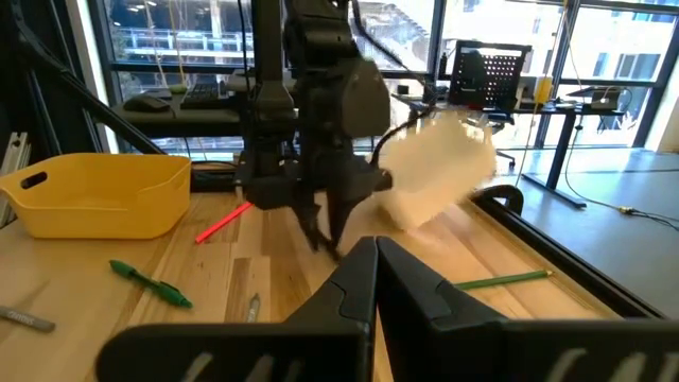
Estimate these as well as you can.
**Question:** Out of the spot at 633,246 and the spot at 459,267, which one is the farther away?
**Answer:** spot at 633,246

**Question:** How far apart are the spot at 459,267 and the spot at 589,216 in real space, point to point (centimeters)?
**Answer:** 263.7

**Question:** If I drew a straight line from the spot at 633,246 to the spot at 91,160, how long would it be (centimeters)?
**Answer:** 273.5

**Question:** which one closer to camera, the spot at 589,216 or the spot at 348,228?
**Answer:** spot at 348,228

